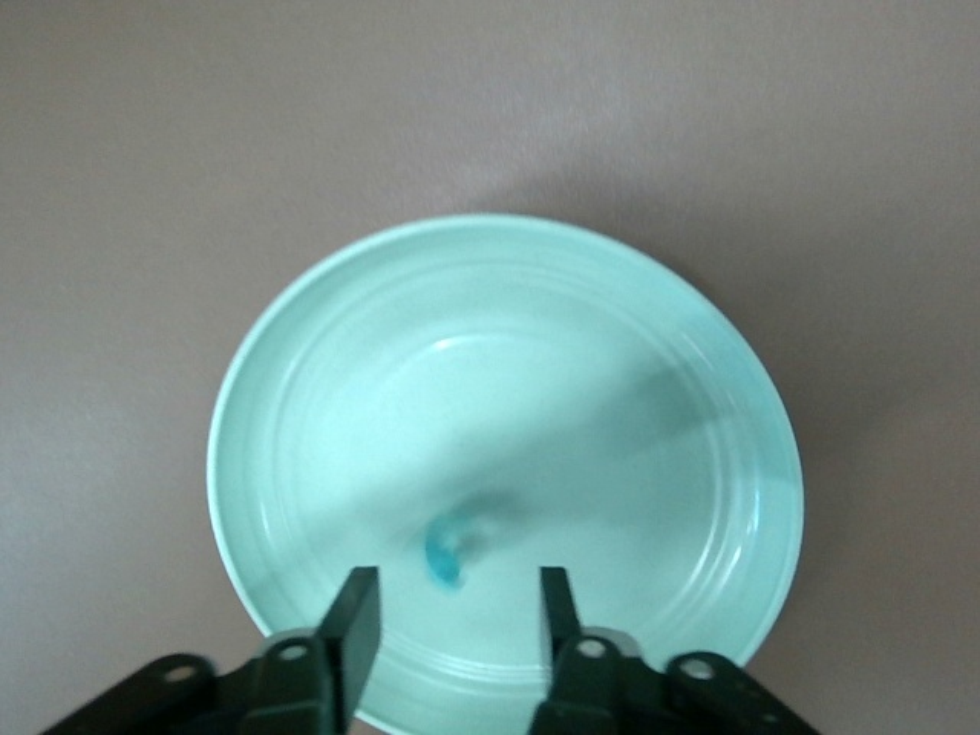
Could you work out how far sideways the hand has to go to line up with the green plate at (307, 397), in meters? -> 0.056m to the left
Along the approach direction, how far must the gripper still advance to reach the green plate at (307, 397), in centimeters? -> 4.9cm
